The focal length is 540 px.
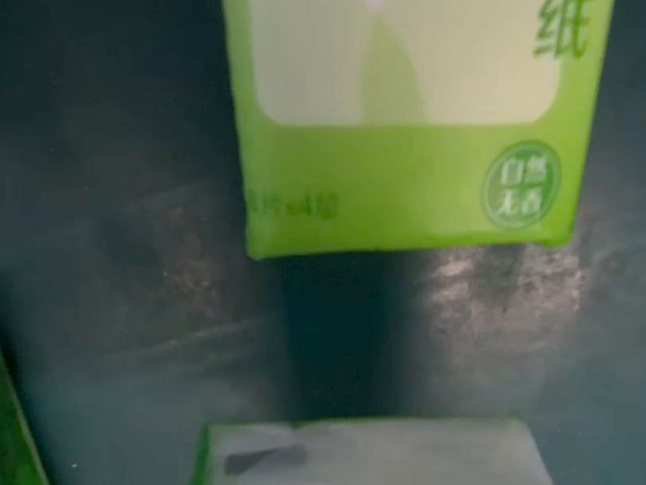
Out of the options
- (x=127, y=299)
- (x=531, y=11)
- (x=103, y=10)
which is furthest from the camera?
(x=127, y=299)

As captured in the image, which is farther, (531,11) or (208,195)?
(208,195)

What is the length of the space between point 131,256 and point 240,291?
0.023m

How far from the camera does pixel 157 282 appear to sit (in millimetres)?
117

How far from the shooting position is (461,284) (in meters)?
0.116

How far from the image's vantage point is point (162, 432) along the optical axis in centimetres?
13.4

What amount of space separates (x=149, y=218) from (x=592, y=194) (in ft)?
0.296

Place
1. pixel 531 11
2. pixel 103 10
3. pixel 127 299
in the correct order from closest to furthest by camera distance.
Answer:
pixel 531 11 → pixel 103 10 → pixel 127 299

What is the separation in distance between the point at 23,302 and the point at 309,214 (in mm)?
74

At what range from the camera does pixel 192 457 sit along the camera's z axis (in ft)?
0.452

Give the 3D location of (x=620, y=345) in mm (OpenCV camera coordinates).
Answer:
(73, 24, 123)

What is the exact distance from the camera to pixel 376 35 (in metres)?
0.070

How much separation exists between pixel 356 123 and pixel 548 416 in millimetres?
98

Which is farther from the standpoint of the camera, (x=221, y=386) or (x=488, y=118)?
(x=221, y=386)

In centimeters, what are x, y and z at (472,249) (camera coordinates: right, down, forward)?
(3.2, 0.2, 11.2)

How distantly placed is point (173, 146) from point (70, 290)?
0.127ft

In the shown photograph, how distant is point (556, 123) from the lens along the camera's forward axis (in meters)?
0.074

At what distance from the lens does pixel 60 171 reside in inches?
4.22

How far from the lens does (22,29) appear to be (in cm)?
9.7

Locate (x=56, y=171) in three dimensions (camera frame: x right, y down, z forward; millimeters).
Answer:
(-49, -12, 107)

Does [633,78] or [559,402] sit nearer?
[633,78]

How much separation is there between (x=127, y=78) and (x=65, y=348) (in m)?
0.059

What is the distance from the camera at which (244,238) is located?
4.39 inches
